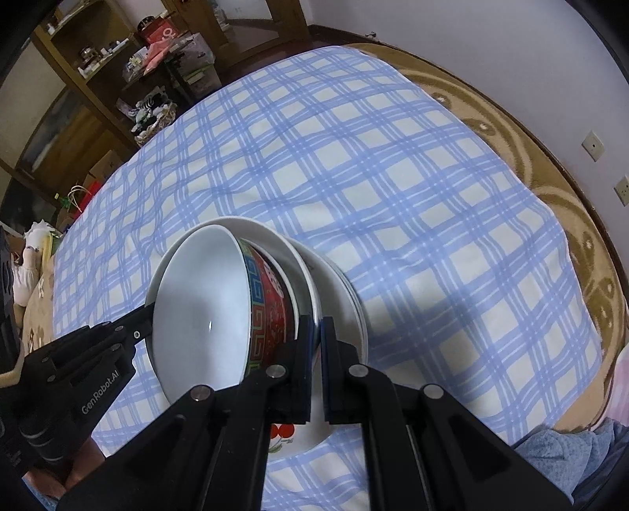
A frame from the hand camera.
Operator: How far into the scene is the cherry-printed plate at (315, 429), counting from the camera?
Robot: 5.3 in
Operator: Estimate the distance between the camera and the red-patterned bowl at (271, 311).
Robot: 4.5 in
Operator: farther from camera: pixel (198, 355) than pixel (317, 78)? True or false?
Robot: False
Operator: Say the depth of pixel (381, 390).
Robot: 2.6 in
Operator: For this image, is pixel (159, 388) less than 5.4 in away from the camera? True or false?
Robot: False
Operator: Find the distance between pixel (494, 323) and the cherry-printed plate at (315, 429).
Robot: 6.4 in
